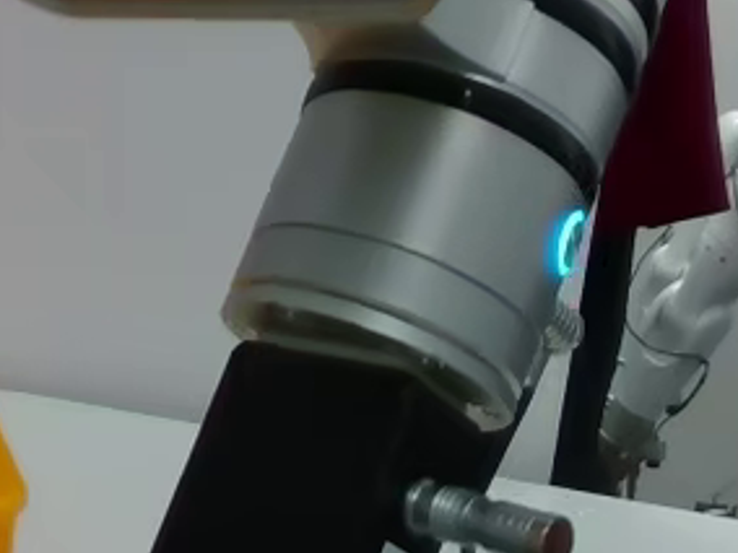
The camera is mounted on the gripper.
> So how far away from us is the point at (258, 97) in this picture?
Estimated at 78.5 centimetres.
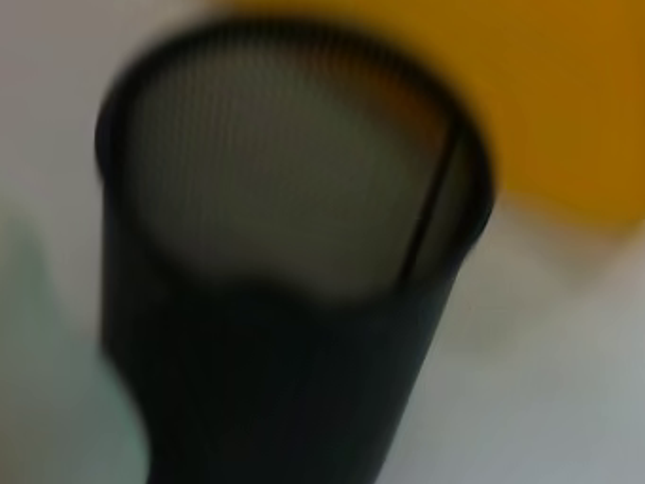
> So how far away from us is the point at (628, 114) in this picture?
Estimated at 32.8 centimetres.
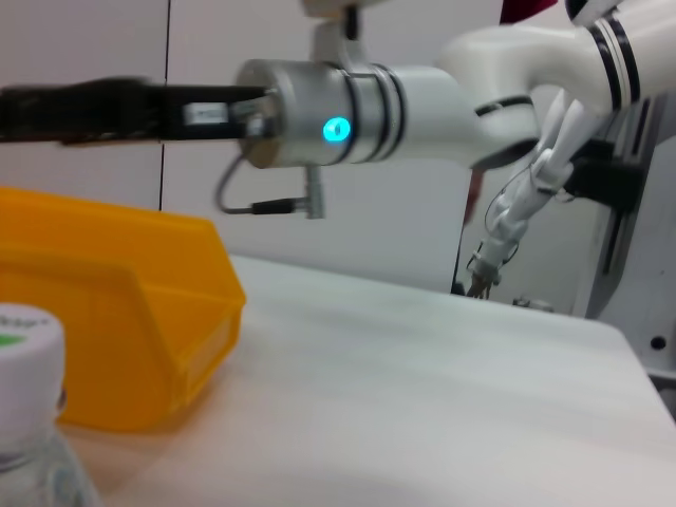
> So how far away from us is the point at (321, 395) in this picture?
Estimated at 50.9 centimetres.
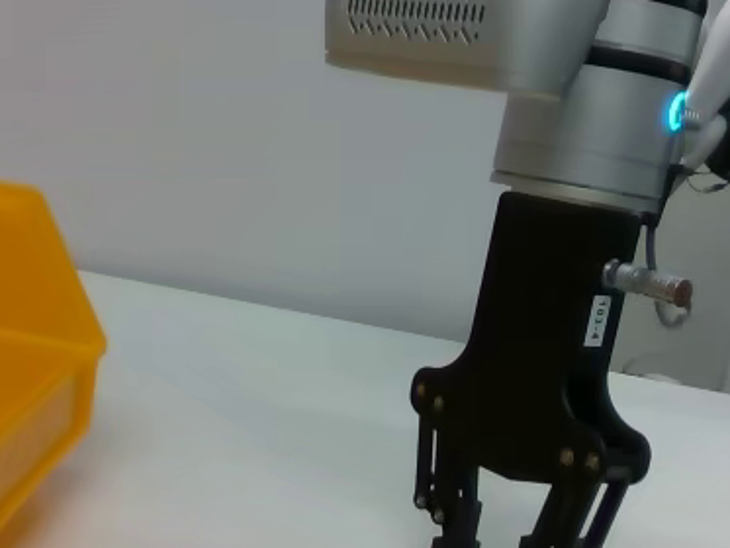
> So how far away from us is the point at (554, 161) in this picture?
Estimated at 37.7 centimetres.
